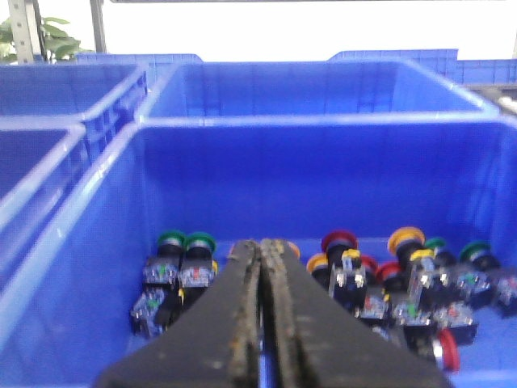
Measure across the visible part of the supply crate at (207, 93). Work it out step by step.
Physical size ~ 42.1 cm
Edge pixels: (150, 95), (460, 86)
Apparent size = sqrt((460 - 150)**2 + (95 - 86)**2) = 310 px
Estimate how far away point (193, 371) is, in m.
0.055
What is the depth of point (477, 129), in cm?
44.4
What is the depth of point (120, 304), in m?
0.355
